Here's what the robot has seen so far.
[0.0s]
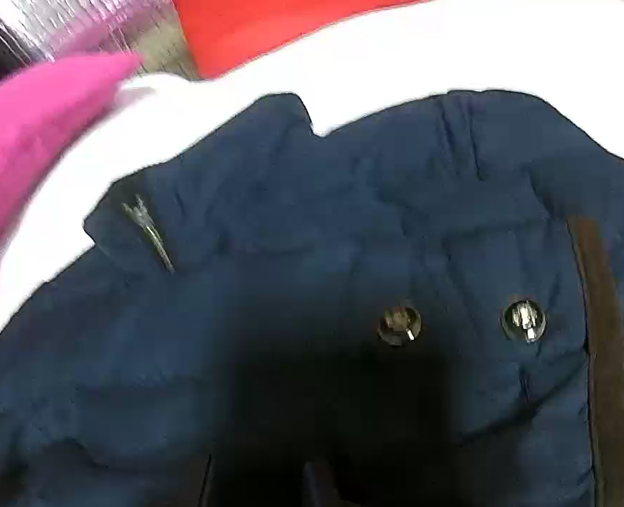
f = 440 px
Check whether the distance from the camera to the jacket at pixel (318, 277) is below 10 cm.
no
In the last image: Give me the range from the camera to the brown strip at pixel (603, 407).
about 9.7 cm
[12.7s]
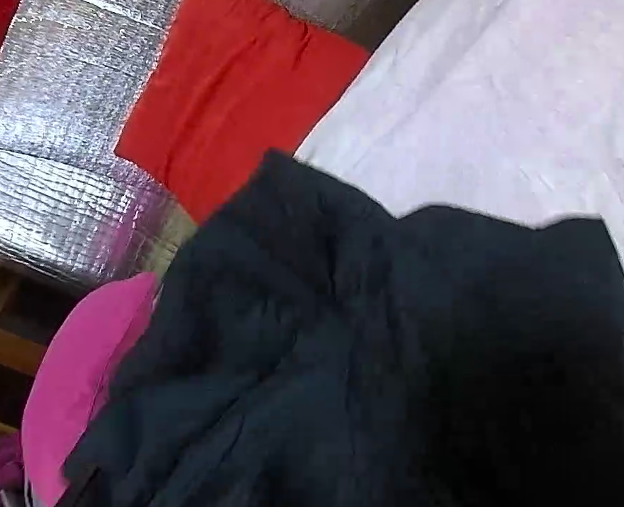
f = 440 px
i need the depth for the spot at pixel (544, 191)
about 19.4 cm
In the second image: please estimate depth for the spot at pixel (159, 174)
about 75.8 cm
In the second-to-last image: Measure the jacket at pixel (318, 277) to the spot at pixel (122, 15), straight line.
about 85.2 cm
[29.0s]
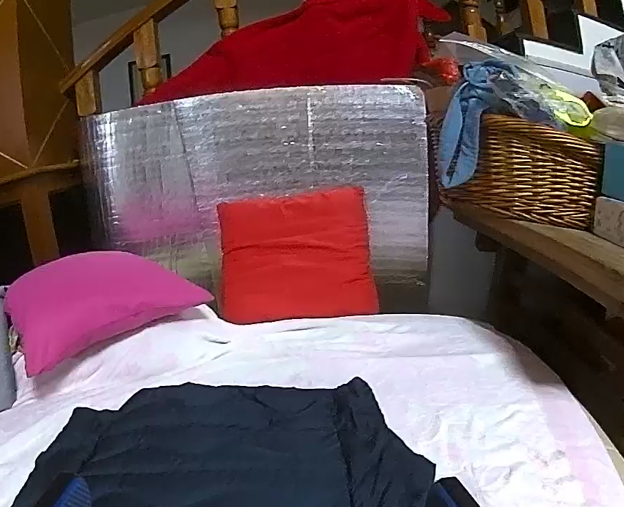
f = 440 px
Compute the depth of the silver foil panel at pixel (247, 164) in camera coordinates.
about 119.4 cm
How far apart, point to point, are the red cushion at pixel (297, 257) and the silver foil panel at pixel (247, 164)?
about 30.4 cm
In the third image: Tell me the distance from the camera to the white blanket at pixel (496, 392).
about 67.1 cm
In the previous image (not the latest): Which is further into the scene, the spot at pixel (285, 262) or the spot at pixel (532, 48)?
the spot at pixel (532, 48)
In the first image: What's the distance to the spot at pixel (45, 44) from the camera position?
about 73.3 cm
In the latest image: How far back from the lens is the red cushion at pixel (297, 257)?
about 111.4 cm
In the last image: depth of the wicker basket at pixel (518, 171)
about 81.6 cm
